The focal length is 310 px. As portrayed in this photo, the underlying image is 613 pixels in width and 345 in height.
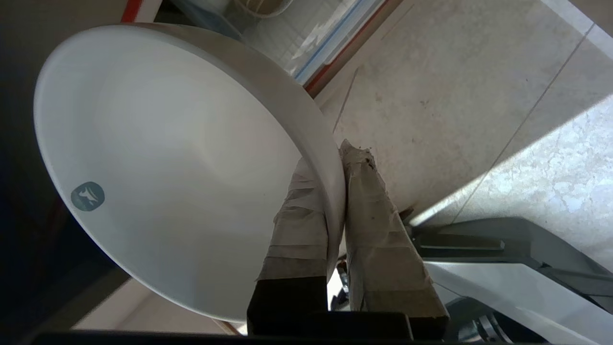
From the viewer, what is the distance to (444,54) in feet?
1.922

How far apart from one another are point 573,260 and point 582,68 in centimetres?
32.8

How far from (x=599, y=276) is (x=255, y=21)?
600 mm

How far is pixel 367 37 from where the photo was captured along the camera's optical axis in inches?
20.29

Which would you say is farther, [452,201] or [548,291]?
[452,201]

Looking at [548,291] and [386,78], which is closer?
[548,291]

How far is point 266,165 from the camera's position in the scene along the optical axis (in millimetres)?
172

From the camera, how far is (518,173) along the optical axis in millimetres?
622

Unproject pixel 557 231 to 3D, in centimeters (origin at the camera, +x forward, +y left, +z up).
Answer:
(64.1, -52.1, -12.0)

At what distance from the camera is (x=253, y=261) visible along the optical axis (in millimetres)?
175

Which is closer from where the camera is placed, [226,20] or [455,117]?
[226,20]

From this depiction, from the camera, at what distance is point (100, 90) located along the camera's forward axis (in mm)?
133

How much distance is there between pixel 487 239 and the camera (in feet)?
1.670

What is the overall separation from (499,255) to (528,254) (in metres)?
0.044

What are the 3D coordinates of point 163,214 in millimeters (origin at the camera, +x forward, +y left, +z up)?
(172, 81, -23)

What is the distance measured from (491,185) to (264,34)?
1.801 ft

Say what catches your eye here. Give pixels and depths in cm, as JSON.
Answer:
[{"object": "dish", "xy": [158, 158], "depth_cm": 16.7}]

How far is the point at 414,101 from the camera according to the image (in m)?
0.637
